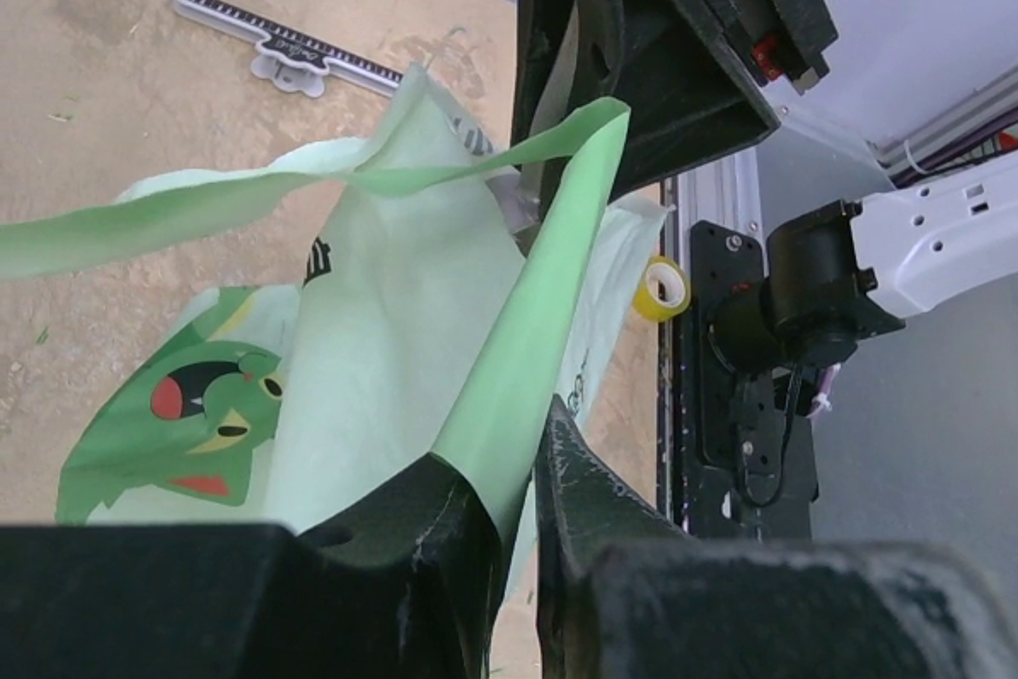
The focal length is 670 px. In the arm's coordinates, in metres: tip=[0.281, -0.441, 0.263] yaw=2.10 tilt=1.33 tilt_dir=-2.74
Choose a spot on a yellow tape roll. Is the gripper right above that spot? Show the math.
Yellow tape roll: at (660, 299)
Where the gripper would land: (333, 536)
Gap right in the picture ~ 0.219 m
Gap up in the picture ~ 0.182 m
Picture right, in the arm's axes = (cos(yaw), sin(yaw)) = (cos(2.10), sin(2.10)) = (-0.505, 0.863)
Picture up, in the arm's axes = (-sin(yaw), cos(yaw)) = (-0.863, -0.505)
Move = gap right * picture right + gap up * picture up = 0.219 * (-0.505, 0.863) + 0.182 * (-0.863, -0.505) = (-0.268, 0.097) m
Target = tip + move = (0.281, -0.441) + (-0.268, 0.097) = (0.013, -0.344) m
Length of the move = sqrt((-0.268)**2 + 0.097**2) = 0.285 m
Lined up (within 0.02 m)? 0.285 >= 0.02, so no
